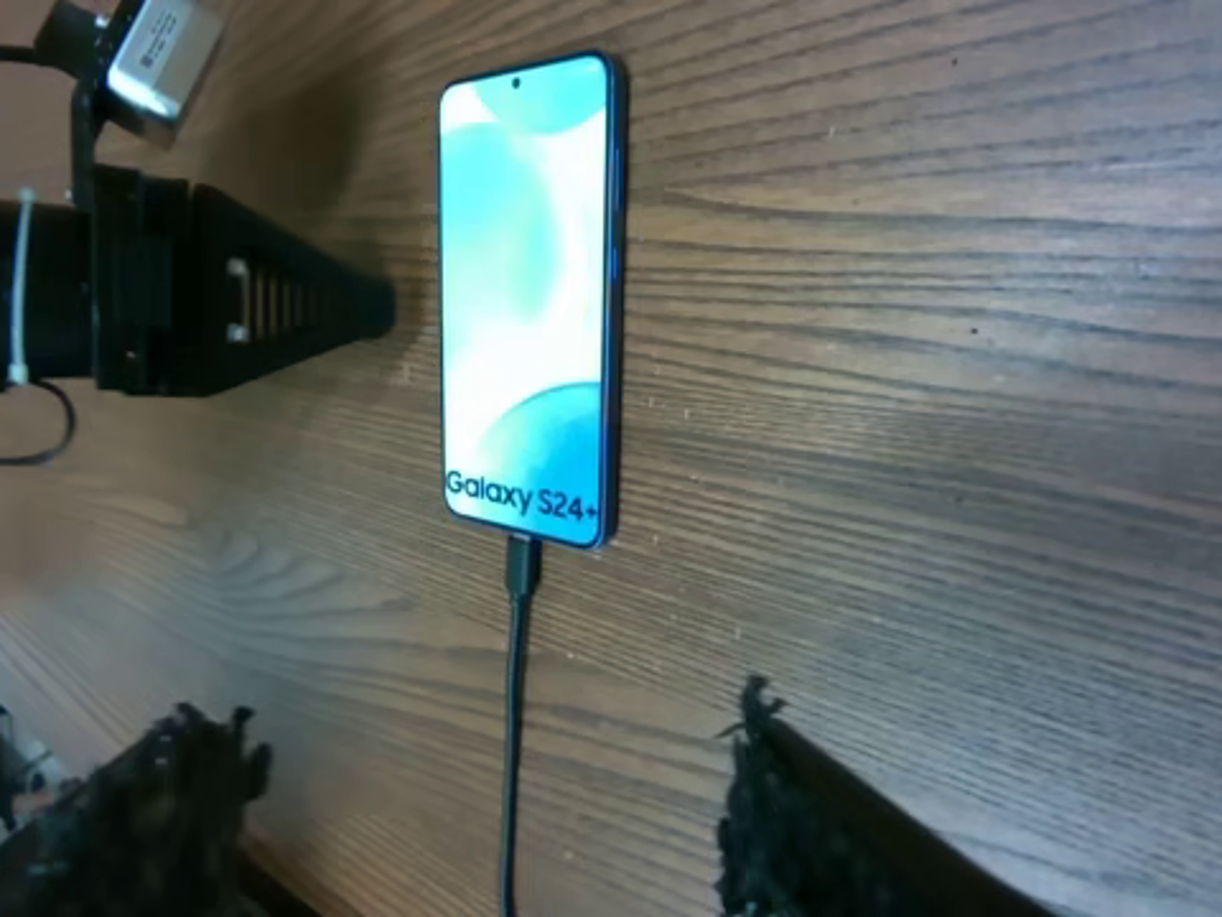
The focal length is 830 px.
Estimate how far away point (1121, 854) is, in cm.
19.8
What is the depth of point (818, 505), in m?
0.234
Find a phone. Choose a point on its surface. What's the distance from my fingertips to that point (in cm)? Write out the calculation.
Where the fingertips would meet: pixel (492, 758), depth ≈ 9.5 cm
Phone: pixel (533, 118), depth ≈ 26.6 cm
Forward = object depth − fingertip depth = 26.6 − 9.5 = 17.1 cm
Right of the fingertips ≈ 1.3 cm
Down from the fingertips ≈ -14.3 cm
Distance = √(forward² + right² + down²) = √(17.1² + 1.3² + (-14.3)²) = 22.3 cm
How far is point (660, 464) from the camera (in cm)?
26.5
